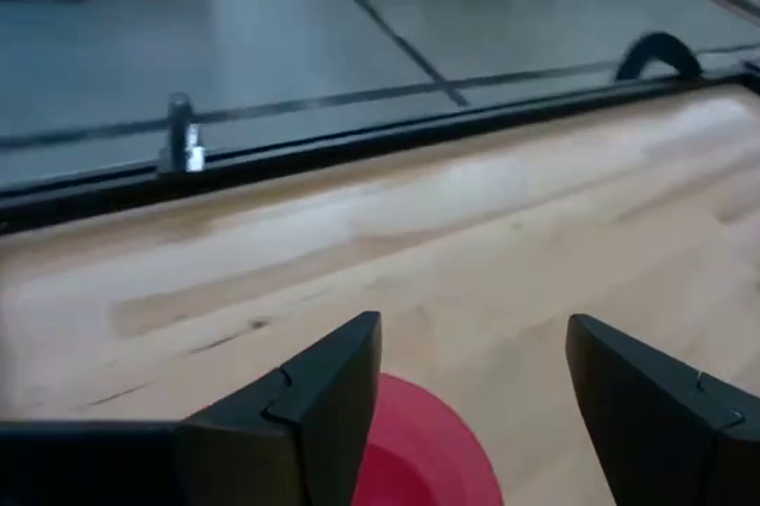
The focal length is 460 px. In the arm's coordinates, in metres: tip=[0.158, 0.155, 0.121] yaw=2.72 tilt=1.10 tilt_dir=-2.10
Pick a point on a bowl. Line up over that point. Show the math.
Bowl: pixel (417, 450)
Where the gripper would land: (401, 498)
Error right in the picture ≈ 0.005 m
Error up in the picture ≈ 0.022 m
Picture right, in the arm's axes = (cos(yaw), sin(yaw)) = (cos(2.72), sin(2.72)) = (-0.912, 0.409)
Picture up, in the arm's axes = (-sin(yaw), cos(yaw)) = (-0.409, -0.912)
Move = error right × picture right + error up × picture up = 0.005 × (-0.912, 0.409) + 0.022 × (-0.409, -0.912) = (-0.014, -0.018) m
Goal = tip + move = (0.158, 0.155) + (-0.014, -0.018) = (0.144, 0.137) m
Length of the move = √((-0.014)² + (-0.018)²) = 0.023 m
Lined up already (within 0.02 m)? 0.023 ≥ 0.02, so no
